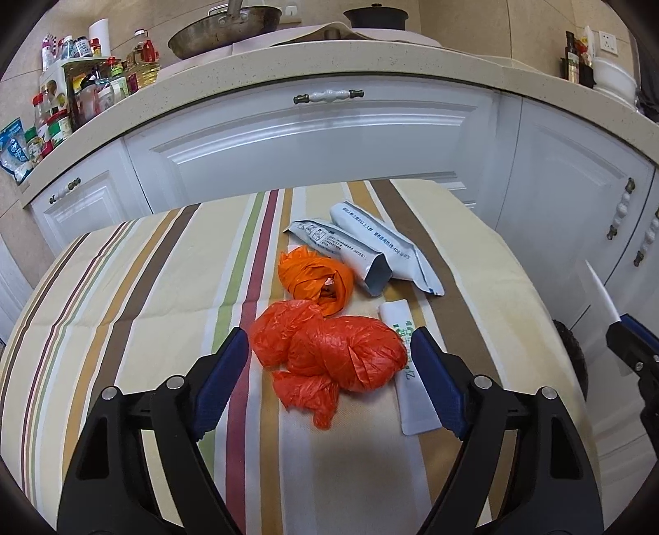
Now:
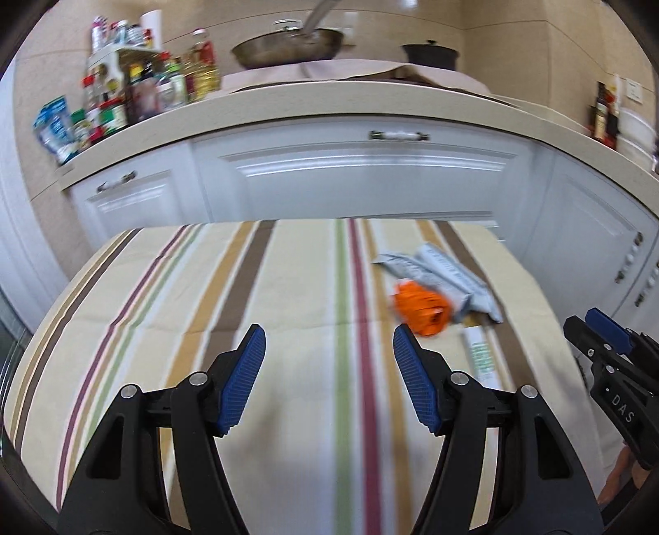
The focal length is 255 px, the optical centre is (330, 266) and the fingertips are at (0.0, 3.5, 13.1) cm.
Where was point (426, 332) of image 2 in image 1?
[322, 311]
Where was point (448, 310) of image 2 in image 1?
[352, 278]
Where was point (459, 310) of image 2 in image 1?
[366, 278]
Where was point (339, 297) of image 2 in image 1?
[235, 273]
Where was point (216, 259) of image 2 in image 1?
[138, 251]
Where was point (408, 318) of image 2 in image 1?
[294, 294]
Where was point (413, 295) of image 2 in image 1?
[295, 264]
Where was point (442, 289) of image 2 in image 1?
[347, 253]
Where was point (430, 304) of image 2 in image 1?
[317, 274]
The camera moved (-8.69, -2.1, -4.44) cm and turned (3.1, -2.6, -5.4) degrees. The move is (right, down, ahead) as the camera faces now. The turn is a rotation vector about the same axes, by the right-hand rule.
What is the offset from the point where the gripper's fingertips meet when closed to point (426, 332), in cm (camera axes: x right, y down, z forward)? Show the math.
Match in image 1: (322, 311)
Lens distortion: too large to triangulate
Depth by eye ≈ 21.5 cm
Right of the camera ≈ 8.7 cm
Down from the camera ≈ 6.0 cm
Offset = (right, down, depth) - fingertips = (8.7, 6.0, 21.5) - (0.0, 3.5, 13.1) = (8.7, 2.5, 8.4) cm
Between the fingers? no
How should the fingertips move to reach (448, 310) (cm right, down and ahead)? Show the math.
Match in image 1: (352, 278)
Lens distortion: too large to triangulate
Depth by eye ≈ 20.4 cm
Right of the camera ≈ 10.3 cm
Down from the camera ≈ 3.8 cm
Offset = (right, down, depth) - fingertips = (10.3, 3.8, 20.4) - (0.0, 3.5, 13.1) = (10.3, 0.3, 7.3) cm
Between the fingers? no
